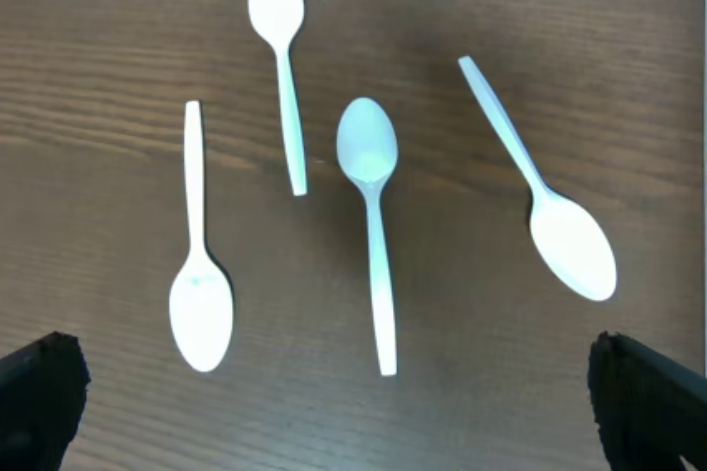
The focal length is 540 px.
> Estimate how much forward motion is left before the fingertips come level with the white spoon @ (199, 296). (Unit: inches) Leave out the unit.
7.2
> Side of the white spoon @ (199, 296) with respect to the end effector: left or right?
left
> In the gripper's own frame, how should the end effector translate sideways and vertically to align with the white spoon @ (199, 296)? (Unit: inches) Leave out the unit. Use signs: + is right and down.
[-3.0, 5.2]
